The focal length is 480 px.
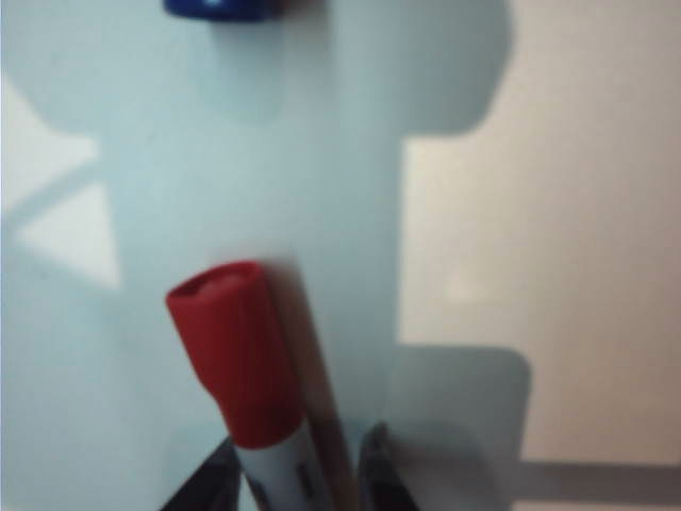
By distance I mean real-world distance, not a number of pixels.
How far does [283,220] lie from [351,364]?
3.1 cm

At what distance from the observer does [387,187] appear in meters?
0.081

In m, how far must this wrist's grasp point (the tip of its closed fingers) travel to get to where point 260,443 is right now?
0.015

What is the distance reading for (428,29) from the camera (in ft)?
0.238

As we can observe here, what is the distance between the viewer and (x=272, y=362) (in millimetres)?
80

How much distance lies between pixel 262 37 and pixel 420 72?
0.082ft

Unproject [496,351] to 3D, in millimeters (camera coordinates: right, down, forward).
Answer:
(28, 18, 91)

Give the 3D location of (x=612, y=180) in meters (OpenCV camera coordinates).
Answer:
(0.043, -0.012, 0.079)

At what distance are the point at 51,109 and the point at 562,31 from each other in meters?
0.082

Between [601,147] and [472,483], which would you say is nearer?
[601,147]

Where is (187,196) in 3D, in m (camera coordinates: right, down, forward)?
(-0.028, -0.010, 0.084)

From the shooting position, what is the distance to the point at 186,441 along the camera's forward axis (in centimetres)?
10.2

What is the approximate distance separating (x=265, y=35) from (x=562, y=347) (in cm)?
7.4

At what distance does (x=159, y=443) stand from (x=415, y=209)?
0.240ft

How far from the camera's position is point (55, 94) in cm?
7.9

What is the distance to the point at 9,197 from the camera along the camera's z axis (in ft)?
0.281

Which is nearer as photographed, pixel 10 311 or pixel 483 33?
pixel 483 33

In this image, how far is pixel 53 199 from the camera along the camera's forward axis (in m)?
0.086

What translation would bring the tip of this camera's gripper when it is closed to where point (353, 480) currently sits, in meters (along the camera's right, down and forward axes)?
(0.010, 0.010, 0.009)

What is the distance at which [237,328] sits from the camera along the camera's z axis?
0.245 feet

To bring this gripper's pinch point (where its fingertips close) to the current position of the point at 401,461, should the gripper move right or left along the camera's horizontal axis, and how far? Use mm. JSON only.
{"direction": "right", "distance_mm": 20}

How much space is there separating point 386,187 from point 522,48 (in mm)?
29

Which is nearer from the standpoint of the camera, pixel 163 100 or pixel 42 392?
pixel 163 100

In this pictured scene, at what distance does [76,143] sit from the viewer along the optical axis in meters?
0.082
